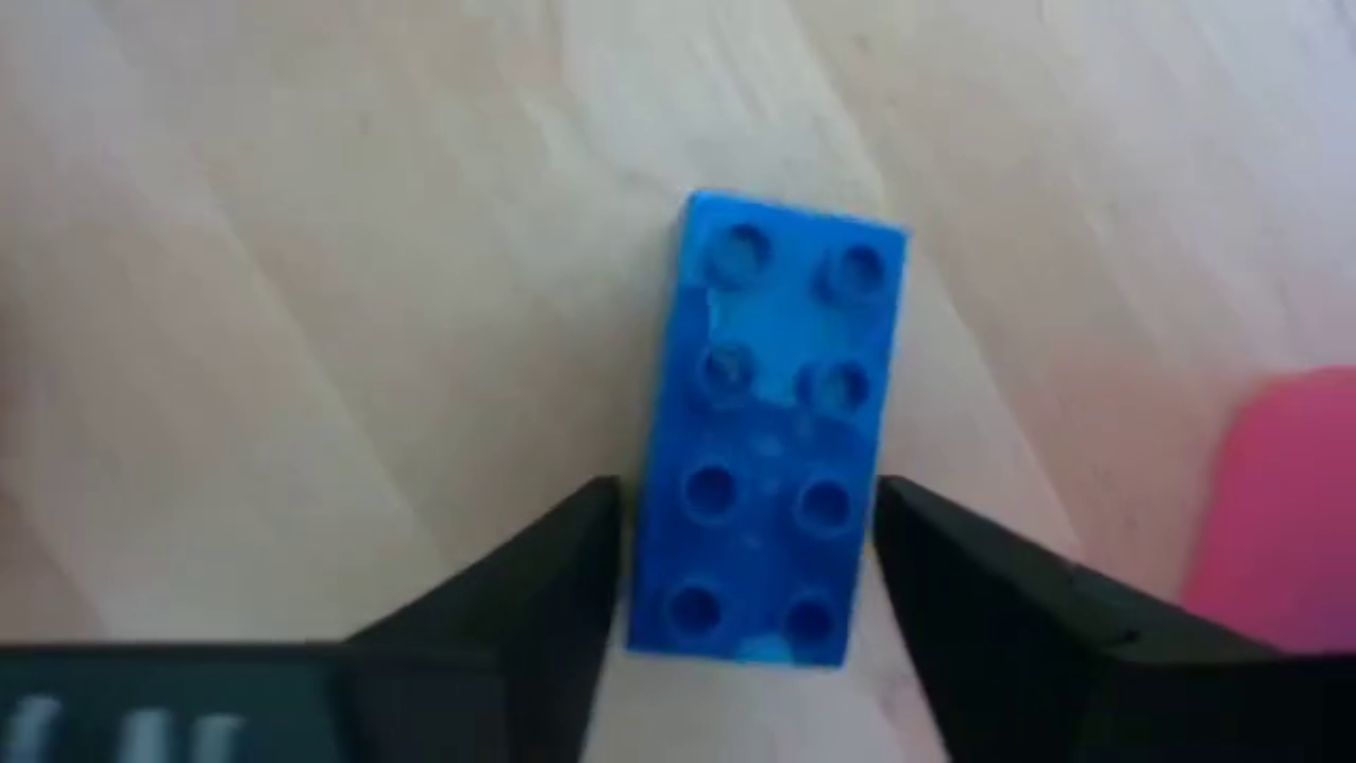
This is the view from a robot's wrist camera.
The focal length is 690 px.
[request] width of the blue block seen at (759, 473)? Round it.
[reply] 3 cm
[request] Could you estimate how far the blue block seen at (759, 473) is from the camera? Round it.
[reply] 9 cm
